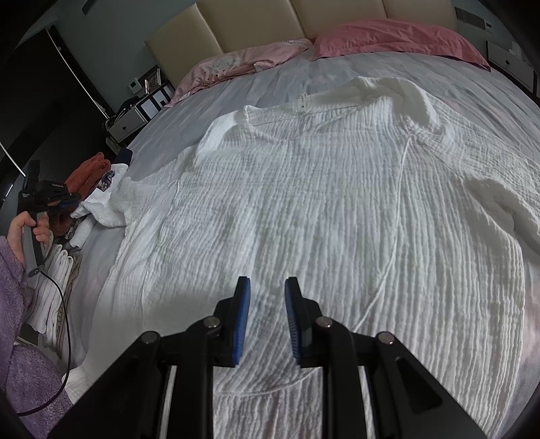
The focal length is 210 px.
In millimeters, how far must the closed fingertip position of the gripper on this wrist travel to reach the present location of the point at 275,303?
26

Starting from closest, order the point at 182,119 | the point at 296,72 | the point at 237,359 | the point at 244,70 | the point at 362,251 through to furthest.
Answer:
1. the point at 237,359
2. the point at 362,251
3. the point at 296,72
4. the point at 182,119
5. the point at 244,70

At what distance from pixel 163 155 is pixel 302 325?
50.2 cm

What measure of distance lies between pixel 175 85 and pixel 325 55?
1.10m

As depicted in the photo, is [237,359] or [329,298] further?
[329,298]

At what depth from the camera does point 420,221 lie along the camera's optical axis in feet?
0.43

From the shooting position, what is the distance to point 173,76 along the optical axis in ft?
3.30

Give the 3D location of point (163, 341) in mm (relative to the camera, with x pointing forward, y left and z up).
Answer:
(67, 42, -47)

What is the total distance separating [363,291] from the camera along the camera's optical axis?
12.3 centimetres

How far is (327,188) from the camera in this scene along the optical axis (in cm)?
18.8

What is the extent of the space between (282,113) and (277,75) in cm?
32.7

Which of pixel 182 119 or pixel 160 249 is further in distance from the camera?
pixel 182 119

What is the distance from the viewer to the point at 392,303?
0.361 feet

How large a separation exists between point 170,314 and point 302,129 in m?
0.28

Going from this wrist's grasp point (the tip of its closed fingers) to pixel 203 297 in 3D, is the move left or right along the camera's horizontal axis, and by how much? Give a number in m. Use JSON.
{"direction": "left", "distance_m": 0.058}

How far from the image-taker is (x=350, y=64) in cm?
39.7

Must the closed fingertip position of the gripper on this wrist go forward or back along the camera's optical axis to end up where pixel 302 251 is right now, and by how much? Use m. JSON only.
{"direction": "forward", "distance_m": 0.031}

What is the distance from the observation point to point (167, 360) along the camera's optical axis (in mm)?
61

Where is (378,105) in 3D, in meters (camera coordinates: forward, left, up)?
(0.212, -0.148, 0.163)

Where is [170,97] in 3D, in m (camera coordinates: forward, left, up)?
(1.134, 0.688, 0.921)

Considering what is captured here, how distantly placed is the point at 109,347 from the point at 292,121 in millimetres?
423

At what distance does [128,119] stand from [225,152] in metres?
1.28

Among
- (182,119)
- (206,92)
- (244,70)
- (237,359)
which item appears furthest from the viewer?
(206,92)

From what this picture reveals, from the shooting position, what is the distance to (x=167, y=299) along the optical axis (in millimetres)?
183

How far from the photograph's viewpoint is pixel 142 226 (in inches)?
10.81

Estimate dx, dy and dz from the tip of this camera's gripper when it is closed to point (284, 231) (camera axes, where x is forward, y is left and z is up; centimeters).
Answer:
(4.9, -1.3, 3.3)

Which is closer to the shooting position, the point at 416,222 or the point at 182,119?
the point at 416,222
